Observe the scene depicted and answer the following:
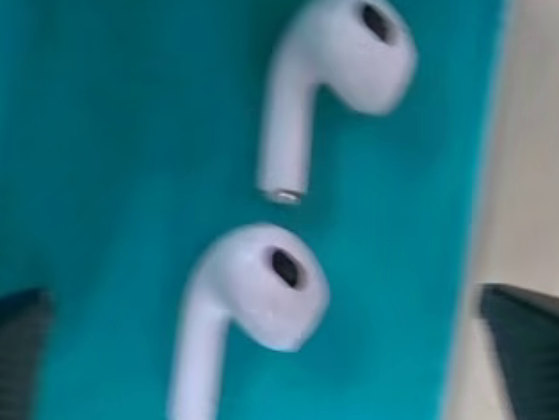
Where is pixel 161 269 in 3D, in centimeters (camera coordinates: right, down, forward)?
(-2.0, 1.0, 12.0)

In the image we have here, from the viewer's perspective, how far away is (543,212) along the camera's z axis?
0.421 ft

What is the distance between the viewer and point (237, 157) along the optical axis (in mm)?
124

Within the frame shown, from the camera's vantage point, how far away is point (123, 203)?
4.74 inches

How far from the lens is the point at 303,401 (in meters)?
0.120

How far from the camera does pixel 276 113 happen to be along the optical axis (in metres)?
0.120

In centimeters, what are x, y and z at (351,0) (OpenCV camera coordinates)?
(1.1, -3.2, 11.3)

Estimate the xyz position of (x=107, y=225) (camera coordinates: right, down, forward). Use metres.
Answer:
(-0.030, 0.003, 0.119)

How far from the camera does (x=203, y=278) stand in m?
0.115

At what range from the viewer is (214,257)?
115mm

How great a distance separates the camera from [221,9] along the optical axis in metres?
0.125

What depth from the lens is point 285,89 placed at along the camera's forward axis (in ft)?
0.393
